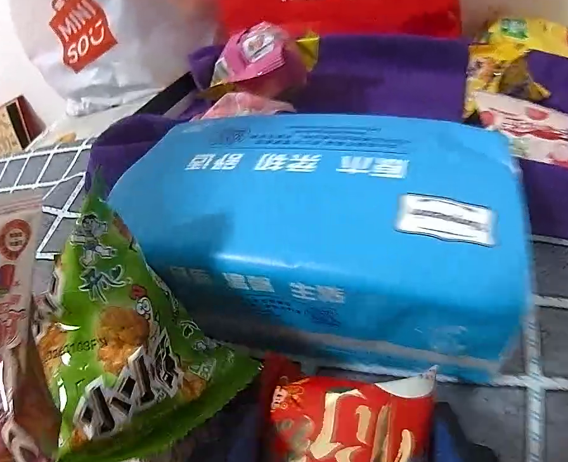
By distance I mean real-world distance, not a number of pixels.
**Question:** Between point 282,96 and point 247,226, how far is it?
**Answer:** It comes to 186 millimeters.

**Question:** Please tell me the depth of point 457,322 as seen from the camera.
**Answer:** 91 millimeters.

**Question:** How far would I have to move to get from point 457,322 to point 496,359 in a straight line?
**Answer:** roughly 25 millimeters

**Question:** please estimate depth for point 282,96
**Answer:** I'd say 273 millimeters.

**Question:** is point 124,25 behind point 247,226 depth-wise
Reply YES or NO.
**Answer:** YES.

